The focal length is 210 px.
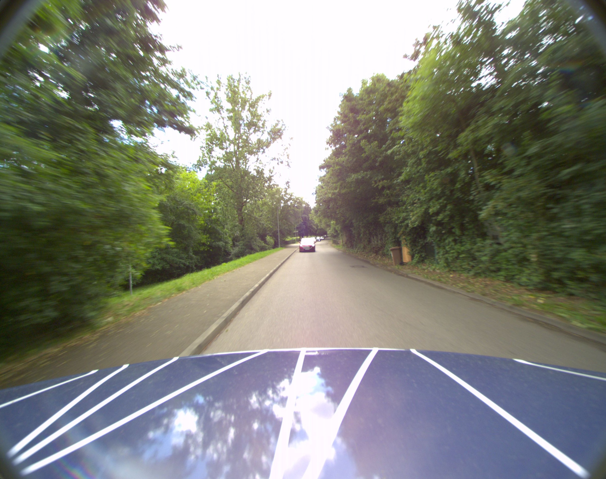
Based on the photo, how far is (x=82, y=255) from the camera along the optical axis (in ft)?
10.6

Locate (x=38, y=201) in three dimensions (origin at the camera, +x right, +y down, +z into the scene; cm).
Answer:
(-300, -45, 240)

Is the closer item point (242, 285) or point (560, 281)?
point (560, 281)

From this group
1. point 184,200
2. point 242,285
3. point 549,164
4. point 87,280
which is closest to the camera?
point 87,280

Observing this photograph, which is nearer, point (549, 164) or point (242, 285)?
point (549, 164)

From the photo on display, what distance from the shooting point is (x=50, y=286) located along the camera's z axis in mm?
3255

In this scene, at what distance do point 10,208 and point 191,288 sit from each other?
5.41 metres

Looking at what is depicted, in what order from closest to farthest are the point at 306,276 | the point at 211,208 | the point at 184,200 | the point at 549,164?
the point at 549,164, the point at 306,276, the point at 184,200, the point at 211,208

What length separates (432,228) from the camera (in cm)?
744

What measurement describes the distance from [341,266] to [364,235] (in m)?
4.80

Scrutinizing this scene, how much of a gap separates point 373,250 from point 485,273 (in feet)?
30.5

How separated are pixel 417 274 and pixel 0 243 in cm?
1006

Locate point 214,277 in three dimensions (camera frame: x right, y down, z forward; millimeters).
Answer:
(-3688, 1474, 8746)

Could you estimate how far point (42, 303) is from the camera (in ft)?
9.86

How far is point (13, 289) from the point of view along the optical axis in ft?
9.73

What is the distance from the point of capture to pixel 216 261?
4106cm

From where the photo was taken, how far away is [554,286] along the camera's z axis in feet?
13.7

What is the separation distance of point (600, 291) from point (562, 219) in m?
1.29

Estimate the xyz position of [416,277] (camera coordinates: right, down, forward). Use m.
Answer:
(4.19, 1.31, 7.95)

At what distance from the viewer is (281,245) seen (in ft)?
114

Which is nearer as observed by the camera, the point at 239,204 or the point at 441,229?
the point at 441,229

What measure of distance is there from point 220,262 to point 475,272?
1627 inches

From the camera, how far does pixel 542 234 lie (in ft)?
13.5
